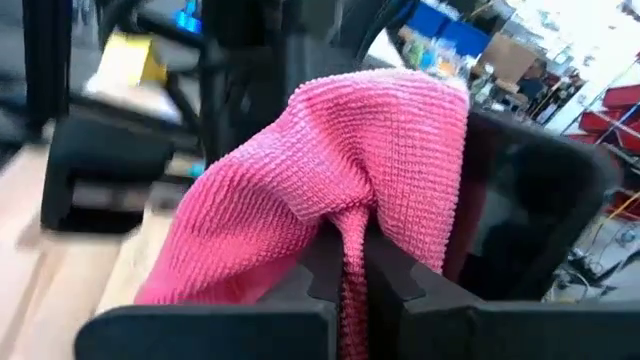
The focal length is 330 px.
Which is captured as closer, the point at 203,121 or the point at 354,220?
the point at 354,220

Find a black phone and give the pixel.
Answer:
(530, 201)

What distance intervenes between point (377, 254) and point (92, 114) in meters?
0.55

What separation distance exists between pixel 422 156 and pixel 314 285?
0.04 m

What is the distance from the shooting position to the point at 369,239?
86 millimetres

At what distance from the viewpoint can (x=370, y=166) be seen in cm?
8.7

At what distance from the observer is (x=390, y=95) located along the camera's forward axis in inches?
3.25

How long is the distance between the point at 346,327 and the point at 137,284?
325 millimetres

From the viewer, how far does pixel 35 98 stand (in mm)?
431

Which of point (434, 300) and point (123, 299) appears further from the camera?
point (123, 299)

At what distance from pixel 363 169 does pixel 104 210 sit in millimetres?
123

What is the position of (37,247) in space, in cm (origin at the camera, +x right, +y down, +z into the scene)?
(-27.7, 6.5, 31.6)

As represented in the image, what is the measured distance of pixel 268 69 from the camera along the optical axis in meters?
0.15

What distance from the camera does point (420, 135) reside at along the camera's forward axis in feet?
0.27

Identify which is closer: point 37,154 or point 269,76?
point 269,76

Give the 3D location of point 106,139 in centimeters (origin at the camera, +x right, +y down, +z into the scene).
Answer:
(-8.6, -1.7, 13.1)

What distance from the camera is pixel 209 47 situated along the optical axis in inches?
7.15

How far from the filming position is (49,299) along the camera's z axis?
0.29m
